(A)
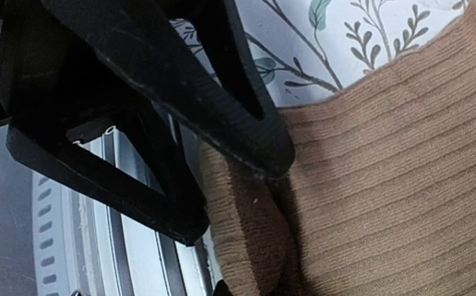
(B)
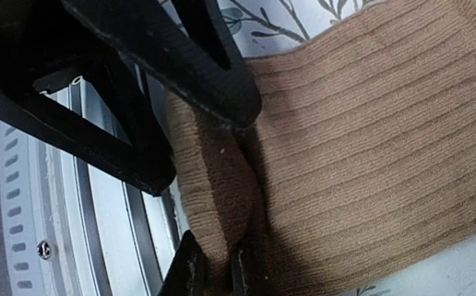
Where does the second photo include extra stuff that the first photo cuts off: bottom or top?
bottom

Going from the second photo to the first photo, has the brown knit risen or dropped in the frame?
dropped

